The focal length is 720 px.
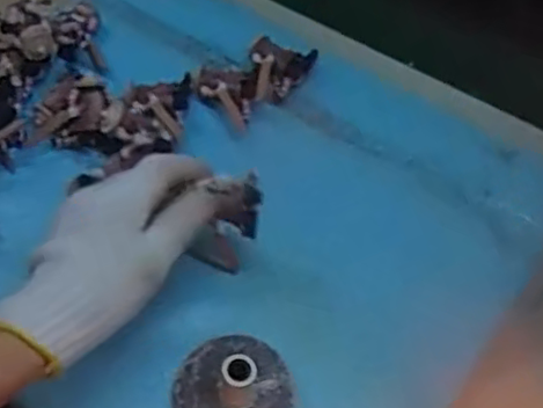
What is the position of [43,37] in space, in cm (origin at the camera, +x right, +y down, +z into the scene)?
(-18.8, -13.7, 58.5)

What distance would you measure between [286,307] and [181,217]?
11.5 centimetres

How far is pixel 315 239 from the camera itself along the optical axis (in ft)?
1.866

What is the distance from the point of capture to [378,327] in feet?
1.743

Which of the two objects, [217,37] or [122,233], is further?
[217,37]

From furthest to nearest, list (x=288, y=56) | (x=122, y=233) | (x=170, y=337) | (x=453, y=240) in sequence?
(x=288, y=56) → (x=453, y=240) → (x=170, y=337) → (x=122, y=233)

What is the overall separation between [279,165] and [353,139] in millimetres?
67

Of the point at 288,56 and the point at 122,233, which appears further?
the point at 288,56

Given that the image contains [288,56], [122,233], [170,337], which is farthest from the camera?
[288,56]

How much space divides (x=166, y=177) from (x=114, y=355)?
129mm

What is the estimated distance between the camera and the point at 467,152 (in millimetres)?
630

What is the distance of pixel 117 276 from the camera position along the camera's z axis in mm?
438

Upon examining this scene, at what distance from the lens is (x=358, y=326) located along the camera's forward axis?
0.531m

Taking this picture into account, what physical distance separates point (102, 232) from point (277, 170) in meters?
0.203

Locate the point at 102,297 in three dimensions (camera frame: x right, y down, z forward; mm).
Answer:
(-101, 56, 430)

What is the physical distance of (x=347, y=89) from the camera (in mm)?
635

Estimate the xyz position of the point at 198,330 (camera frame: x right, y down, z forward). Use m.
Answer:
(-0.052, 0.089, 0.513)

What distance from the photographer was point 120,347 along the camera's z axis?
50.1 cm

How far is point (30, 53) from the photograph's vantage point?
593mm

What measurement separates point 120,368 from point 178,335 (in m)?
0.045

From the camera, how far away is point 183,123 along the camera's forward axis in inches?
23.92

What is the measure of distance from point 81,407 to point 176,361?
6.9 cm

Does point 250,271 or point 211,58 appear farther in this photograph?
point 211,58
